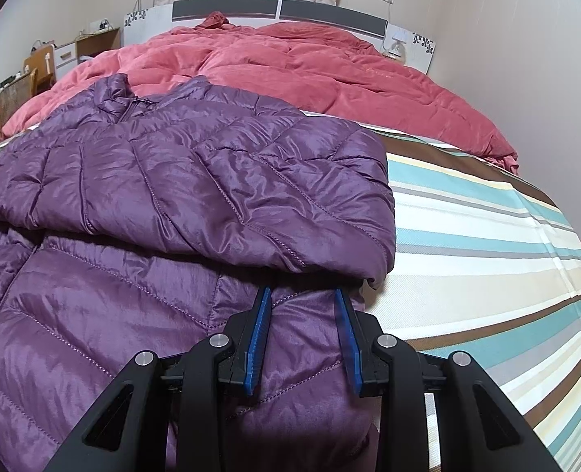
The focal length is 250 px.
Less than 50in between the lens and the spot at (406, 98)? yes
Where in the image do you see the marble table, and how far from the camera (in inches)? not in the image
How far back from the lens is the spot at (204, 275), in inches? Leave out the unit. 4.8
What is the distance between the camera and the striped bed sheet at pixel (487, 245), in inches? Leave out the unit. 7.7
